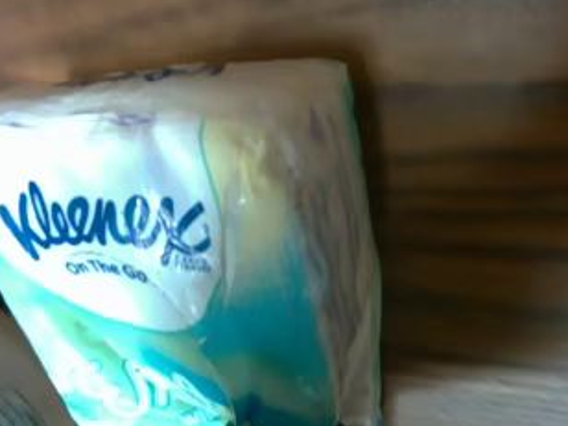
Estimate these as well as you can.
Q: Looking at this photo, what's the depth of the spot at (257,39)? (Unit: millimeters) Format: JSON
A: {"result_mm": 82}
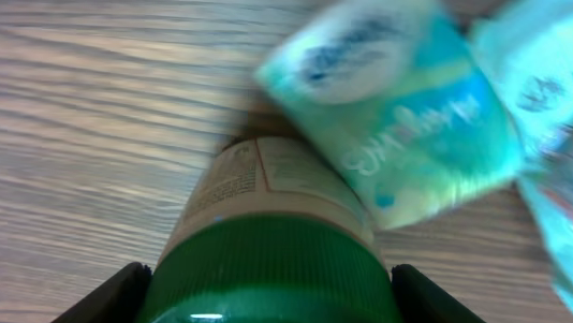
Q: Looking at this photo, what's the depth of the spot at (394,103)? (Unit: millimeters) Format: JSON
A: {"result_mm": 103}
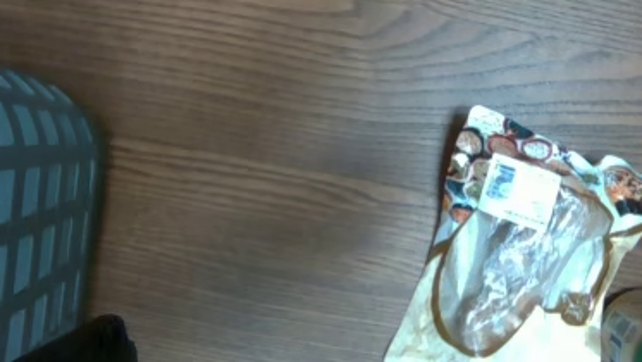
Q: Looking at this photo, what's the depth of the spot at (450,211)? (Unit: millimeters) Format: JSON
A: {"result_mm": 373}
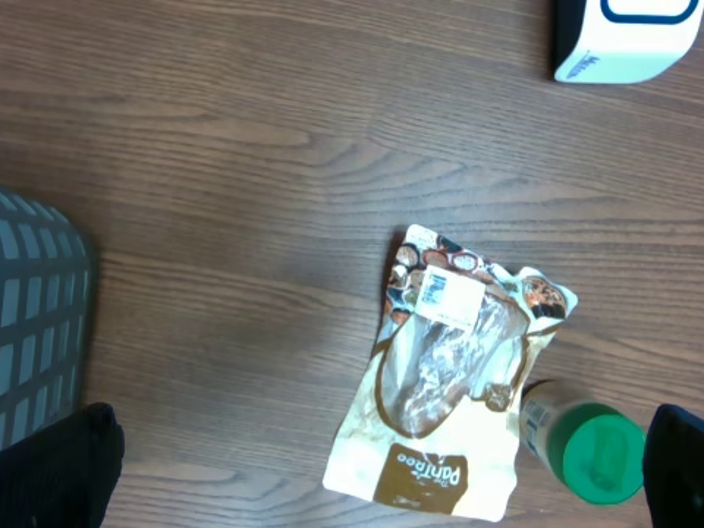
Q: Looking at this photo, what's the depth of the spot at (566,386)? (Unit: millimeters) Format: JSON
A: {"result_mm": 390}
